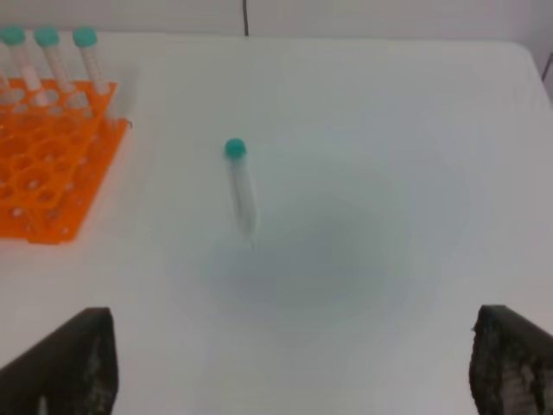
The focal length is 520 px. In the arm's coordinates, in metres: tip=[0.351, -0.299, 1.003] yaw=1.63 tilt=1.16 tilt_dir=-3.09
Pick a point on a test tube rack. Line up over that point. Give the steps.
Test tube rack: at (43, 173)
Spot straight below the gripper: below the image
Gap right in the image ≈ -0.190 m
Gap up in the image ≈ 0.281 m
Image right, in the arm's axes = (cos(yaw), sin(yaw)) = (cos(1.63), sin(1.63)) = (-0.059, 0.998)
Image up, in the arm's axes = (-sin(yaw), cos(yaw)) = (-0.998, -0.059)
Move = gap right × image right + gap up × image up = -0.190 × (-0.059, 0.998) + 0.281 × (-0.998, -0.059) = (-0.269, -0.206) m
Goal = tip + move = (0.351, -0.299) + (-0.269, -0.206) = (0.082, -0.505) m
Length of the move = √((-0.269)² + (-0.206)²) = 0.339 m
Lined up already (within 0.02 m)? 0.339 ≥ 0.02, so no
